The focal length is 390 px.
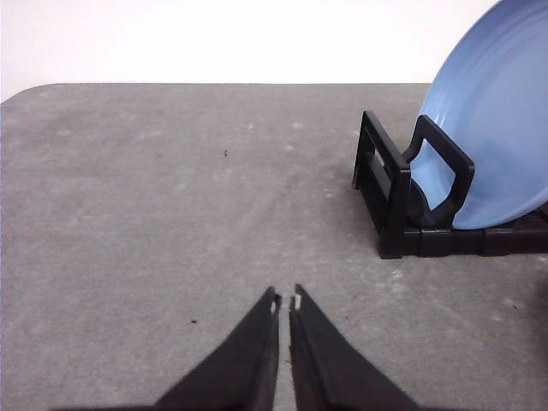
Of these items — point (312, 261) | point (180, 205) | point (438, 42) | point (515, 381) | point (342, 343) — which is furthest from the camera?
point (438, 42)

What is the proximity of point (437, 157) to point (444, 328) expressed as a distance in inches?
6.31

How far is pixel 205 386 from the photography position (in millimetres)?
73

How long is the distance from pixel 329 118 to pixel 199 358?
1.355 ft

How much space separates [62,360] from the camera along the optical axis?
0.751 feet

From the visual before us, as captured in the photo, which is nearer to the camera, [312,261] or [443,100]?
[312,261]

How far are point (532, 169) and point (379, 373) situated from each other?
0.865 feet

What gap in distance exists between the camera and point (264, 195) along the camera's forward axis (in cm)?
38.6

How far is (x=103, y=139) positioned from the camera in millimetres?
486

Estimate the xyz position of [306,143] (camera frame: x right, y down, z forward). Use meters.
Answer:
(0.027, -0.078, 0.490)

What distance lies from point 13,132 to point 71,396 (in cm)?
42.4

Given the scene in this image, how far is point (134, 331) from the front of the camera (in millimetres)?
247

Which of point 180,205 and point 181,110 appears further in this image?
point 181,110

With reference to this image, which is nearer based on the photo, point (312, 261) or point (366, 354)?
point (366, 354)

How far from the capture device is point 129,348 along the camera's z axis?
237 mm

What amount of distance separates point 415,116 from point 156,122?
37.1 cm

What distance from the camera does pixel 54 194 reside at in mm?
380

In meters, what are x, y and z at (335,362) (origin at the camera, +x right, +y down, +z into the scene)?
(0.010, 0.033, 0.081)

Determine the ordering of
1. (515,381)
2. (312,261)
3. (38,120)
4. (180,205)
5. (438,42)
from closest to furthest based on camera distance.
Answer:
(515,381) < (312,261) < (180,205) < (38,120) < (438,42)

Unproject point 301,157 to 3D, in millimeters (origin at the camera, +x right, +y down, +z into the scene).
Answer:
(20, -57, 459)

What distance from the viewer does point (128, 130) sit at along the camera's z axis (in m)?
0.514

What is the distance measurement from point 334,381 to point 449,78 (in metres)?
0.376

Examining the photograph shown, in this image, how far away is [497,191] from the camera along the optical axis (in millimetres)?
309
